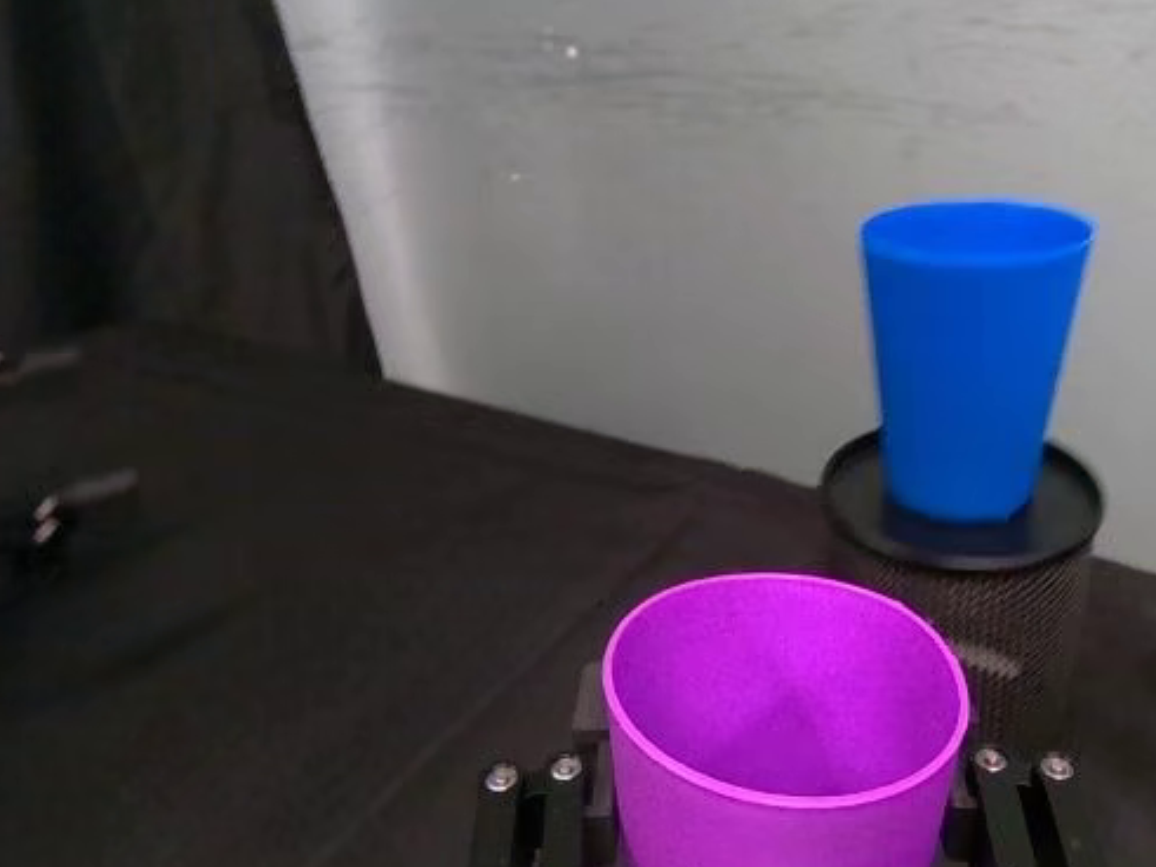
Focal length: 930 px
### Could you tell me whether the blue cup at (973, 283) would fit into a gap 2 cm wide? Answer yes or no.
No

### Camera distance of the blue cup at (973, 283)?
It's about 22.7 cm away.

